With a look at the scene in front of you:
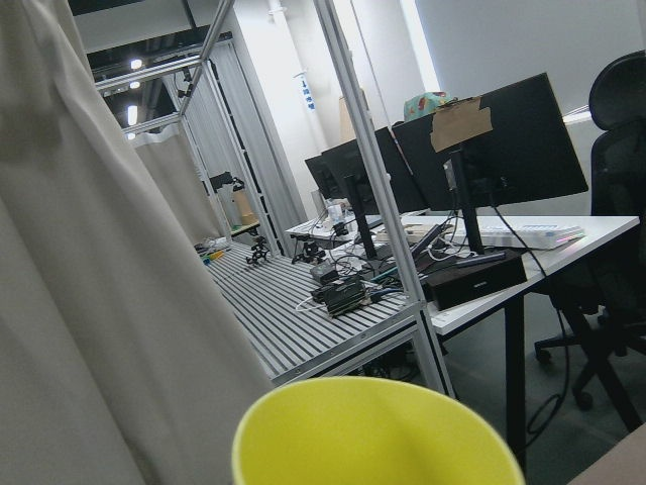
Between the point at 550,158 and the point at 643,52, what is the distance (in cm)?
49.5

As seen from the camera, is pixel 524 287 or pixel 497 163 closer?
pixel 524 287

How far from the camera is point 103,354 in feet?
2.708

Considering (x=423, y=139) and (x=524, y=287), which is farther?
(x=423, y=139)

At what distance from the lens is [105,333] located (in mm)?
827

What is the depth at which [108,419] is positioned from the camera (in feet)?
2.491

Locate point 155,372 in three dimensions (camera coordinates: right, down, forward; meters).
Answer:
(-0.295, 0.225, 0.826)

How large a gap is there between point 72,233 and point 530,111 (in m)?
1.038

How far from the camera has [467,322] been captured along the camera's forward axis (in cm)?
107.5

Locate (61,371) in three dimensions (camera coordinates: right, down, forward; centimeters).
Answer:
(-40.2, 19.5, 71.8)

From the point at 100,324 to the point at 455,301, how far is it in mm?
768

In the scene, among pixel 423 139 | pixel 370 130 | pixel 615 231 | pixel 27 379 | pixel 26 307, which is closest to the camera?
pixel 26 307

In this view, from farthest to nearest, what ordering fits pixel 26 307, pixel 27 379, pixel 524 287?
pixel 524 287 → pixel 27 379 → pixel 26 307

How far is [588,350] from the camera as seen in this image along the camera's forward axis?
139.2 centimetres

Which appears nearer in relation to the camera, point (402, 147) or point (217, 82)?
point (402, 147)

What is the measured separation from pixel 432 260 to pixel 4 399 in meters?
1.030

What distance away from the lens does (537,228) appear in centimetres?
130.8

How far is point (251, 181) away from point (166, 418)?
4.338ft

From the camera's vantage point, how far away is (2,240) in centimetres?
70.4

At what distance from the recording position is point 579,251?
1.176 metres

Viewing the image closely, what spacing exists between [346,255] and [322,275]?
1.716ft

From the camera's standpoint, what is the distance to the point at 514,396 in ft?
4.222

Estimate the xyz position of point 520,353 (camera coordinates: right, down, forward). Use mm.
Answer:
(524, 289, 1245)
